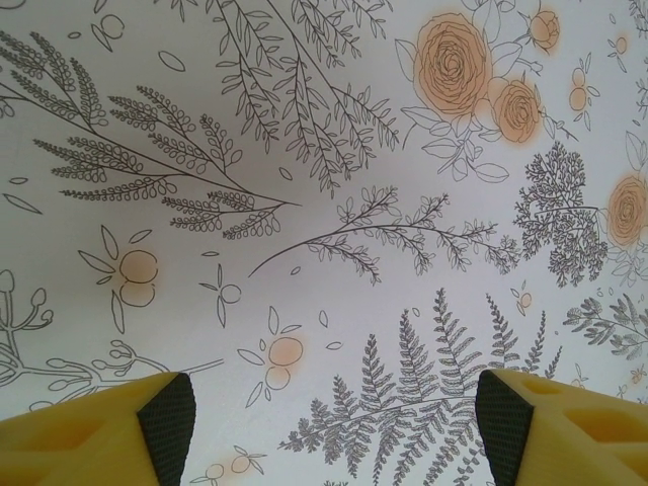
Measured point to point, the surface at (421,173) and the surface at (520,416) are 10cm apart.
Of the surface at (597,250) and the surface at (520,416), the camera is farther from the surface at (597,250).
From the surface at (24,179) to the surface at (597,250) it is 26cm.
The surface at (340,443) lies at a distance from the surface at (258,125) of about 13cm.
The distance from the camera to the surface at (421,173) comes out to 16cm.
